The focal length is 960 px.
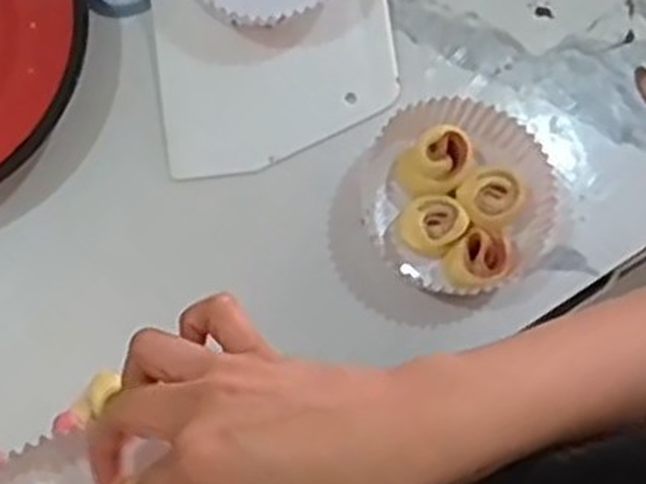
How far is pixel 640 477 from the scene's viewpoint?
28.1 centimetres

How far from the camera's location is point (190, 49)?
0.51 m

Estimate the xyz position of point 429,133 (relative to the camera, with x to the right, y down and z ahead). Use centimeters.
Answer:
(5.3, -5.5, 50.1)

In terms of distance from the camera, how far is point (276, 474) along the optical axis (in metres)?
0.31

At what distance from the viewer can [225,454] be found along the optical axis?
31.1cm

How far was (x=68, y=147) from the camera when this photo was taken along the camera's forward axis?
506 millimetres

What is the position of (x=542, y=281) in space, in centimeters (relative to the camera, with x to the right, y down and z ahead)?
(11.1, 2.0, 51.5)

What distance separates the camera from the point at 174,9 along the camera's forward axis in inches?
20.18

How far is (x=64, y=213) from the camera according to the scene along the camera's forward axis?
0.50m

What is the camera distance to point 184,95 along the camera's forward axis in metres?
0.51

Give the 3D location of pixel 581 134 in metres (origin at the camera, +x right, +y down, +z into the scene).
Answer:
(0.137, -0.058, 0.540)

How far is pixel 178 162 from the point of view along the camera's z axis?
1.639 ft

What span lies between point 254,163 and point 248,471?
0.753 ft
